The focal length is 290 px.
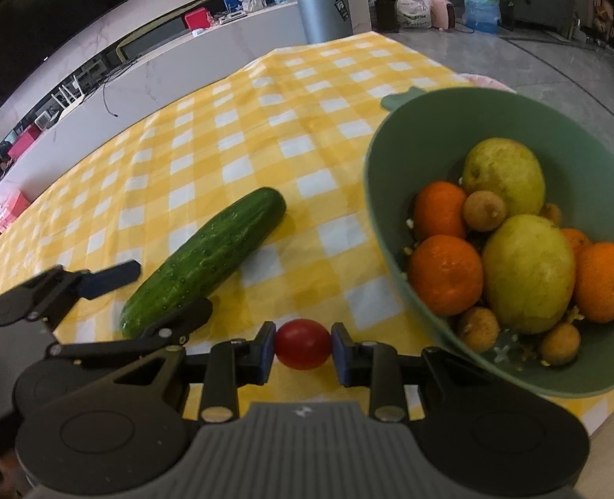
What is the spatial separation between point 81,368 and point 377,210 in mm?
154

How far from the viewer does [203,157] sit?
29.4 cm

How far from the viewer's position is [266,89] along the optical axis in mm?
345

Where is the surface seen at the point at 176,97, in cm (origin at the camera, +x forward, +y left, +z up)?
(132.1, 69.4, 82.2)

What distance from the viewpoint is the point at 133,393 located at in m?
0.054

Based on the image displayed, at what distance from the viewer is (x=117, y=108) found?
1200 millimetres

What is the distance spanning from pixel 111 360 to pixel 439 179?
225 mm

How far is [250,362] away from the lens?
0.094 meters

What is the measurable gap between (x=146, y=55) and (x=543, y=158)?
1822 mm

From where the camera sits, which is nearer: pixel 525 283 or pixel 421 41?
pixel 525 283

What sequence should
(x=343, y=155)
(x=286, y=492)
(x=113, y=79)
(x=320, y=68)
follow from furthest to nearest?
(x=113, y=79) → (x=320, y=68) → (x=343, y=155) → (x=286, y=492)

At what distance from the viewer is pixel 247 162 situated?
10.67 inches

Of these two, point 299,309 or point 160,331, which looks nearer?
point 160,331

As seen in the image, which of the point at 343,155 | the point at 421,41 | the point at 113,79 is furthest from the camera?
the point at 421,41

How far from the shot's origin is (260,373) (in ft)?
0.309

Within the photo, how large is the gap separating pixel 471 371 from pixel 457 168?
0.162m

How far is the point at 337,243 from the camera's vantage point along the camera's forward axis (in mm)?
204

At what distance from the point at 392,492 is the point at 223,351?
0.070 meters

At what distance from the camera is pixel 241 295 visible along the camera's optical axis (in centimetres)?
19.7

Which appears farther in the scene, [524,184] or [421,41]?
[421,41]

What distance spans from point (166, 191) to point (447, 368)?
0.293 meters

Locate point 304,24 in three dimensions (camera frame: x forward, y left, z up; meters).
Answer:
(1.153, 0.008, 1.119)

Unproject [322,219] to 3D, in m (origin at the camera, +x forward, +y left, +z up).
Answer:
(0.217, -0.012, 0.022)
